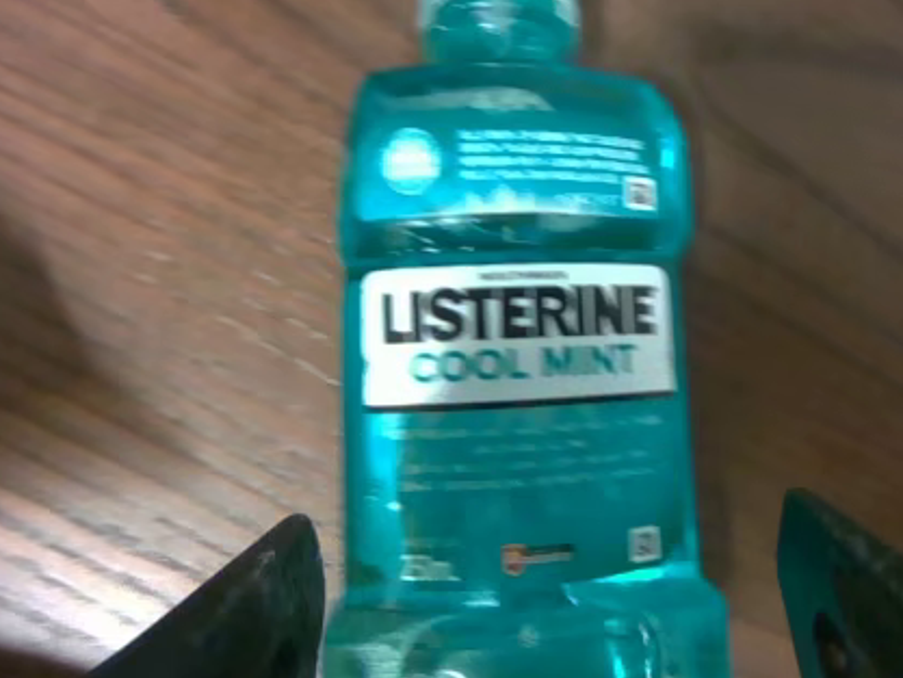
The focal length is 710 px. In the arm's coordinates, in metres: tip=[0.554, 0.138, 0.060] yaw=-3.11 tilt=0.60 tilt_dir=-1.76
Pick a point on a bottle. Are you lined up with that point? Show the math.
Bottle: at (527, 594)
Spot straight below the gripper: (511, 543)
Error right in the picture ≈ 0.003 m
Error up in the picture ≈ -0.007 m
Picture right, in the arm's axes = (cos(yaw), sin(yaw)) = (cos(-3.11), sin(-3.11)) = (-1.000, -0.032)
Picture up, in the arm's axes = (-sin(yaw), cos(yaw)) = (0.032, -1.000)
Move = error right × picture right + error up × picture up = 0.003 × (-1.000, -0.032) + (-0.007) × (0.032, -1.000) = (-0.003, 0.007) m
New position = tip + move = (0.554, 0.138) + (-0.003, 0.007) = (0.551, 0.145) m
Distance to move = √((-0.003)² + 0.007²) = 0.008 m
Lined up (within 0.02 m)? 0.008 < 0.02, so yes
